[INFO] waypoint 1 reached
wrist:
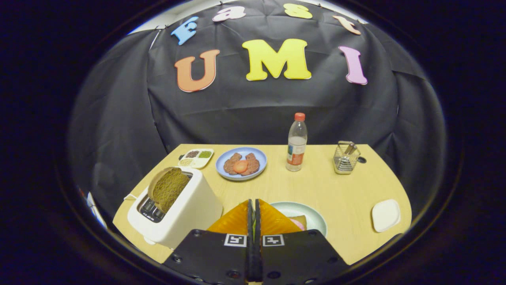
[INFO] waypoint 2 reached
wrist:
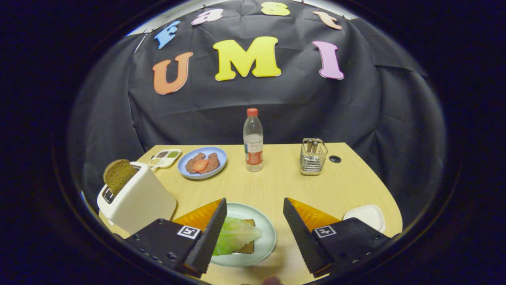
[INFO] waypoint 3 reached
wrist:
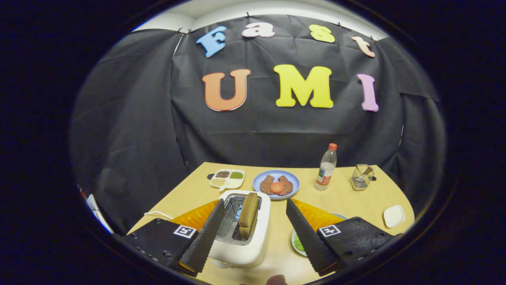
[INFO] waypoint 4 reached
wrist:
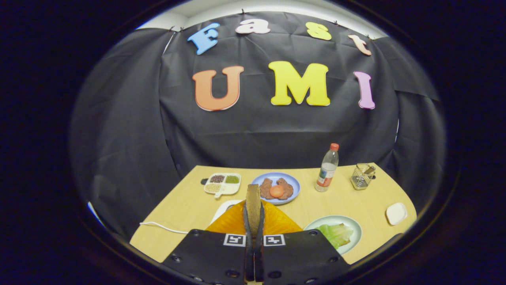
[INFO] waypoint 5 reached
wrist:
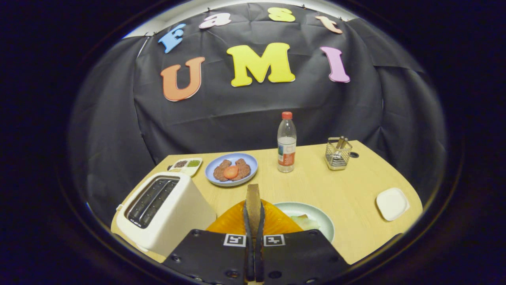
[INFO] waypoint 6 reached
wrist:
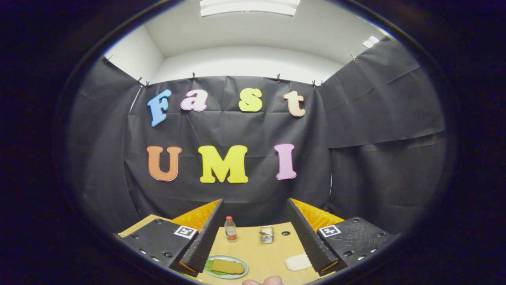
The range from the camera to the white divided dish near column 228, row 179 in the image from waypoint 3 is 59.2 cm.
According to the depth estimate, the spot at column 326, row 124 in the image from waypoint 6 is 100.5 cm from the camera.
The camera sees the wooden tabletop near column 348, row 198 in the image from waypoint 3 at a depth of 38.8 cm.
